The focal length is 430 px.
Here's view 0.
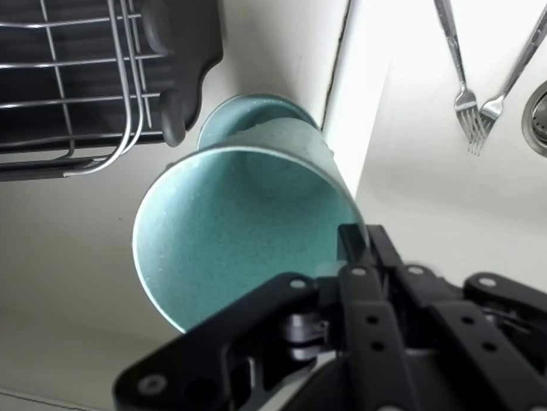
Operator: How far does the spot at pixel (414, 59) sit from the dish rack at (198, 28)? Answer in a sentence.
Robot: The direct distance between the dish rack at (198, 28) and the spot at pixel (414, 59) works out to 0.301 m.
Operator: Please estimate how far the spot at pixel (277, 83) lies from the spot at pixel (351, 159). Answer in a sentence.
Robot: As the crow flies, the spot at pixel (277, 83) to the spot at pixel (351, 159) is 0.098 m.
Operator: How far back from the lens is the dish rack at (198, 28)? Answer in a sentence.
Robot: Relative to the camera, the dish rack at (198, 28) sits at a depth of 0.375 m.
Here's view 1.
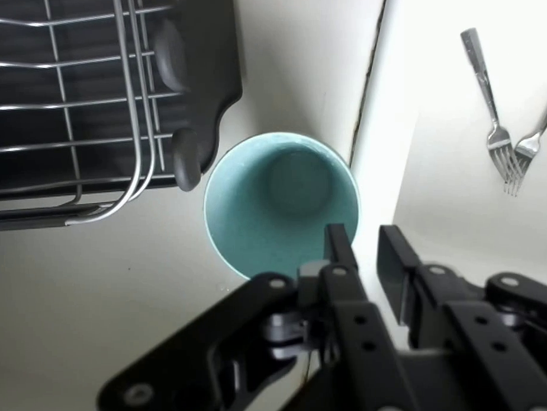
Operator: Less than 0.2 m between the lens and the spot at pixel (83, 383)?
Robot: No
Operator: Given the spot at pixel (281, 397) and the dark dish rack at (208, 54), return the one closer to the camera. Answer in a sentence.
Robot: Of the two, the spot at pixel (281, 397) and the dark dish rack at (208, 54), the one nearest the camera is the dark dish rack at (208, 54).
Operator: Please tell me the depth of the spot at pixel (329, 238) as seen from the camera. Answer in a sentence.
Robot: Along the camera's viewing axis, the spot at pixel (329, 238) is 0.156 m out.
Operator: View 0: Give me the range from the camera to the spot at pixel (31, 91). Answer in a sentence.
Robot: The range from the camera to the spot at pixel (31, 91) is 0.382 m.
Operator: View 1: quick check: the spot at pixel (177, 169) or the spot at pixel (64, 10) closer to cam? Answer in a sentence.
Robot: Looking at the spot at pixel (177, 169) and the spot at pixel (64, 10), what sits nearer the lens is the spot at pixel (177, 169).
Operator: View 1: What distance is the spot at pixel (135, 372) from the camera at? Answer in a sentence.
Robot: The depth of the spot at pixel (135, 372) is 0.089 m.
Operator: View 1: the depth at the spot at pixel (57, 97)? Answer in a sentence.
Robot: The camera is separated from the spot at pixel (57, 97) by 0.353 m.
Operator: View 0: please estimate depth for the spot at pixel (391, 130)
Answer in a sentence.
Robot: The range from the camera to the spot at pixel (391, 130) is 0.574 m.
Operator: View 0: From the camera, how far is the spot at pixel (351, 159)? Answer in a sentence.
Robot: The picture puts the spot at pixel (351, 159) at a depth of 0.401 m.
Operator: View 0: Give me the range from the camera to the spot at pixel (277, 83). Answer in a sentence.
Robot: The spot at pixel (277, 83) appears at a camera distance of 0.398 m.
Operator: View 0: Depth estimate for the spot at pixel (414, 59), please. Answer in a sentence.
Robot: The spot at pixel (414, 59) sits 0.549 m from the camera.
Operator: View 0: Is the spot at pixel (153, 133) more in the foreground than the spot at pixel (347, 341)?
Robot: No
